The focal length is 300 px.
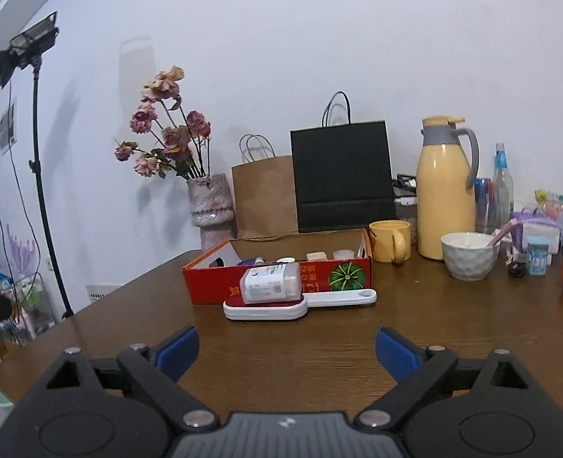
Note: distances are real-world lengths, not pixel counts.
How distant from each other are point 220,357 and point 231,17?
1.011 meters

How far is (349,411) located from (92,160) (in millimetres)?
1362

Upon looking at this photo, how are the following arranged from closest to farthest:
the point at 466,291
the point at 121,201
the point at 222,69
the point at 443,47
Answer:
1. the point at 466,291
2. the point at 443,47
3. the point at 222,69
4. the point at 121,201

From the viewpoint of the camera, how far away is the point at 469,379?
0.237ft

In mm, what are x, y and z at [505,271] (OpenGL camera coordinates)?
(436, -70, -460)

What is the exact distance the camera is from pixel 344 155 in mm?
727

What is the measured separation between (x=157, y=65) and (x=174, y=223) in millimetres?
614

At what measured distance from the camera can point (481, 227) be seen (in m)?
0.626

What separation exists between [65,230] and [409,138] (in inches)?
62.88

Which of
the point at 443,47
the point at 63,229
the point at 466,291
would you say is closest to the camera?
the point at 466,291

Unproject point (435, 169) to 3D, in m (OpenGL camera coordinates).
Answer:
(0.316, 0.129, -0.556)

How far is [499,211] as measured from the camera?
658 mm

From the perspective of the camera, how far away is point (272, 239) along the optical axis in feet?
2.301

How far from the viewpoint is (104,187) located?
44.48 inches

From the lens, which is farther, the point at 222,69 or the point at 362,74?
the point at 222,69

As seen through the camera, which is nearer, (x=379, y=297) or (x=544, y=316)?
(x=544, y=316)

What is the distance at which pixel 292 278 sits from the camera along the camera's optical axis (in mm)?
404

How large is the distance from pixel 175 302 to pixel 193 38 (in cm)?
89.2

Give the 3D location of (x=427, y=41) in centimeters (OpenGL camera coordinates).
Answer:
(41.5, 56.3, -67.6)

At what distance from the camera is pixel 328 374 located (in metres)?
0.288

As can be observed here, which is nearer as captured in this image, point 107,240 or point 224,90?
point 224,90

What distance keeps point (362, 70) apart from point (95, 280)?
1447mm

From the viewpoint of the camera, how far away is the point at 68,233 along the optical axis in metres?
1.276
